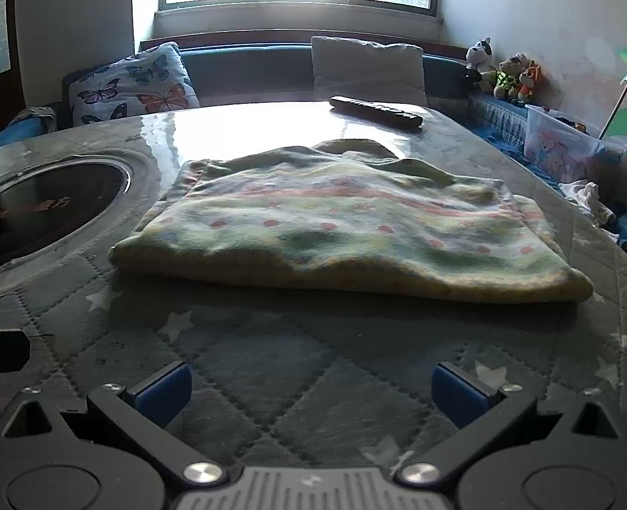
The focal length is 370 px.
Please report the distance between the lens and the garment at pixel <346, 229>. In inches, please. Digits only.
9
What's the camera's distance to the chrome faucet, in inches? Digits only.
no chrome faucet in this image
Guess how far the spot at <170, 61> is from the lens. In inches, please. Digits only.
59
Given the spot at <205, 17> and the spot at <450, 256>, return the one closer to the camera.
spot at <450, 256>
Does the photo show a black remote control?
yep
